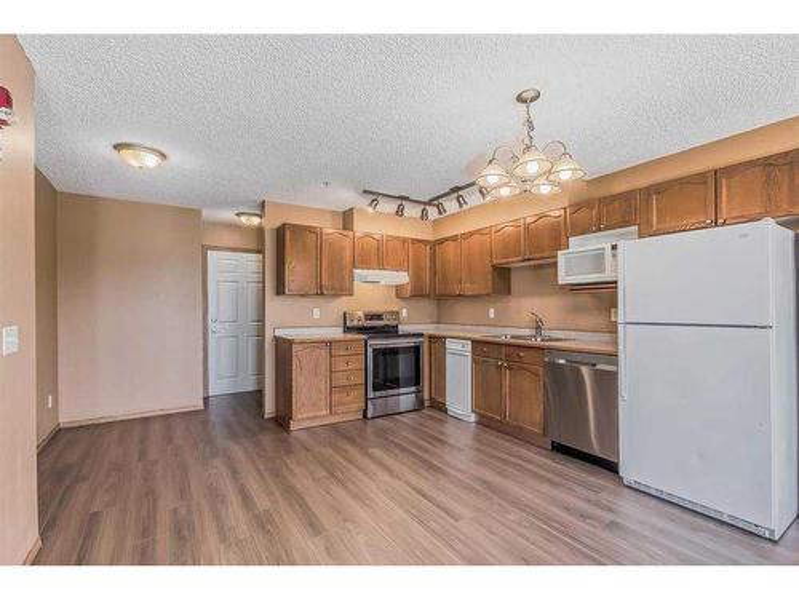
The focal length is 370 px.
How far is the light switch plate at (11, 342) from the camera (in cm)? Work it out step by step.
Edges: (9, 325), (9, 354)
True size ~ 13.3 cm
Size in pixels = 354 - 325 = 29 px
Distance from the camera = focal length * true size / size in pixels = 370 * 13.3 / 29 = 169.7 cm
